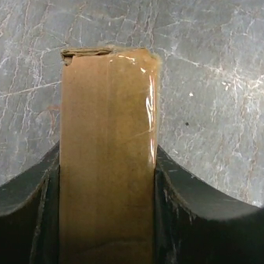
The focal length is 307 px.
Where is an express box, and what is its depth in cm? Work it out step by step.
Location: (108, 176)
Edge pixels: (59, 169), (154, 172)
Span in pixels = sqrt((154 - 59)**2 + (172 - 169)**2) = 95 px
True span ~ 3.2 cm
Distance = focal length * true span / span in pixels = 307 * 3.2 / 95 = 10.3 cm
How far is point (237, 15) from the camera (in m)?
0.225
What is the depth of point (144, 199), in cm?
10.0
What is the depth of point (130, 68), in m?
0.101
